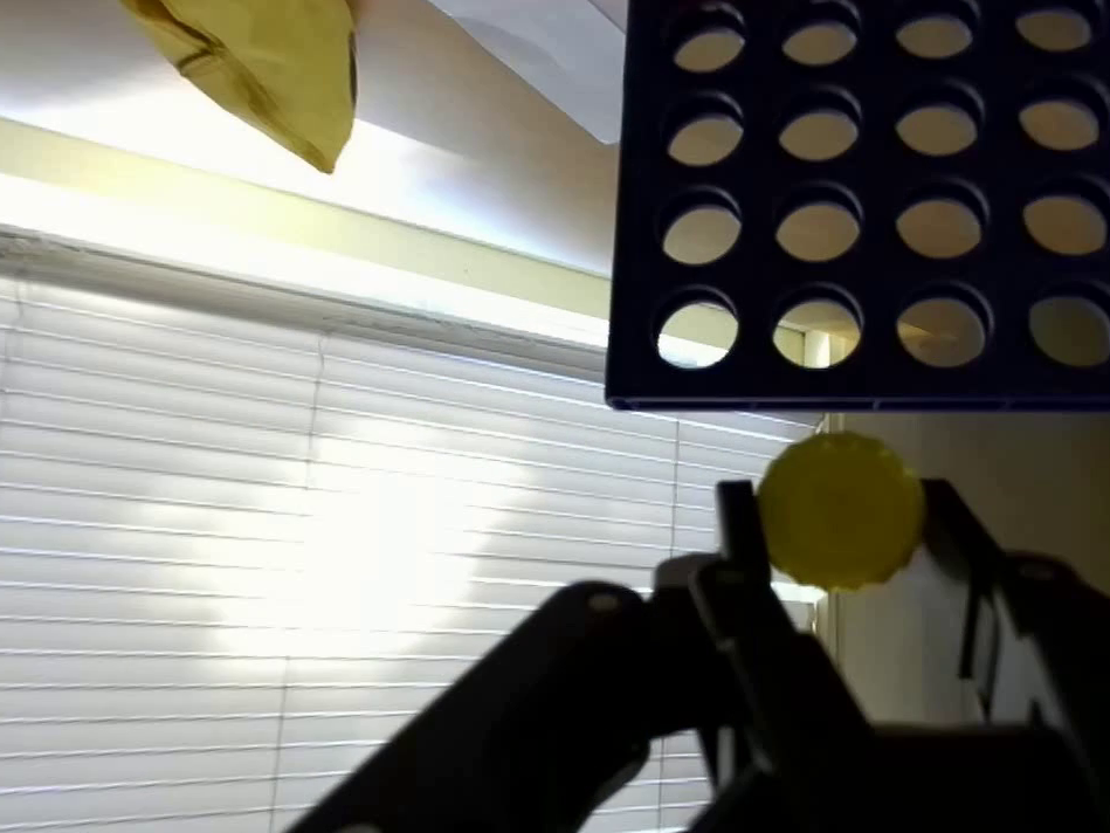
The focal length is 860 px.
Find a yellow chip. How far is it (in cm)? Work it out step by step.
Location: (841, 511)
Opposite edges: (826, 432), (860, 588)
Size in pixels = sqrt((860 - 826)^2 + (588 - 432)^2) = 160 px
Physical size: about 2.9 cm
Depth = focal length * physical size / size in pixels = 860 * 2.9 / 160 = 15.6 cm
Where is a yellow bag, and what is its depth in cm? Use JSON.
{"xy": [280, 64], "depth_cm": 39.8}
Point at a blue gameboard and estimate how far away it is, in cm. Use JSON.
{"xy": [999, 174], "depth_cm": 24.0}
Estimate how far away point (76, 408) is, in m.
0.577
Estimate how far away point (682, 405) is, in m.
0.246
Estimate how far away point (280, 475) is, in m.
0.633
